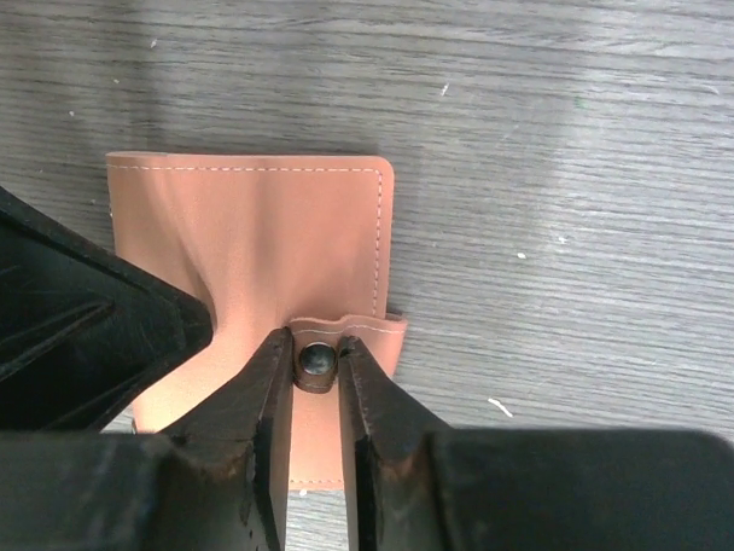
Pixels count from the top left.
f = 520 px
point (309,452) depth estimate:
164 mm
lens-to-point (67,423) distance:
106 mm
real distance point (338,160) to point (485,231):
48 mm
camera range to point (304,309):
146 mm
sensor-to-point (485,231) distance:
152 mm
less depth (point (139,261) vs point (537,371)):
point (139,261)
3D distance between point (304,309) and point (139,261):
48 mm
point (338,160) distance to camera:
133 mm
